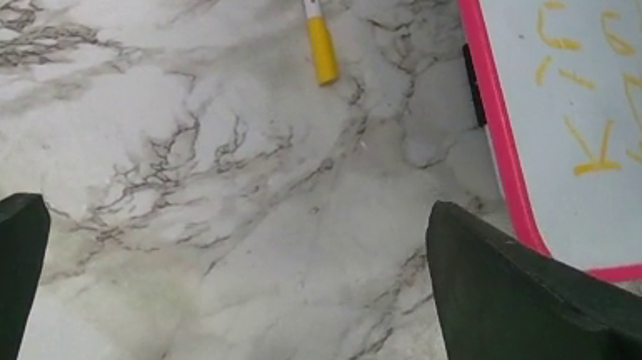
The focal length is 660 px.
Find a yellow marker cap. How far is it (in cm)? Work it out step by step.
Position in the image: (327, 70)
Endpoints: (315, 16), (330, 81)
Apparent size = sqrt((330 - 315)^2 + (81 - 16)^2) = 67 px
Actual size ≈ 4.2 cm
Depth = focal length * actual size / apparent size = 660 * 4.2 / 67 = 41.4 cm
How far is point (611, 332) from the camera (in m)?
0.08
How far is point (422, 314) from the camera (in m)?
0.37
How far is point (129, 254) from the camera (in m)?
0.35
